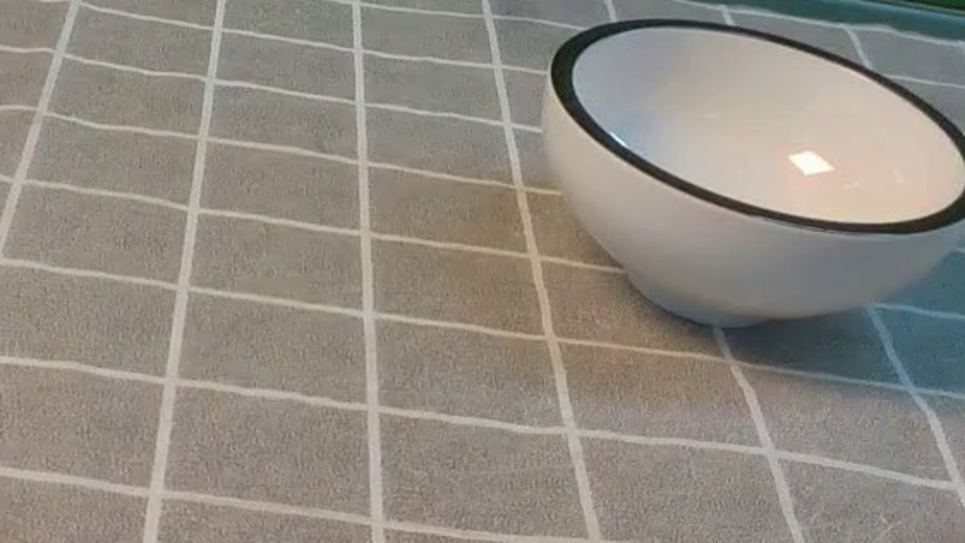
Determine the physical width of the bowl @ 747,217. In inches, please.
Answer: 4 in
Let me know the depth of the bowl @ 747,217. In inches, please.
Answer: 14 in
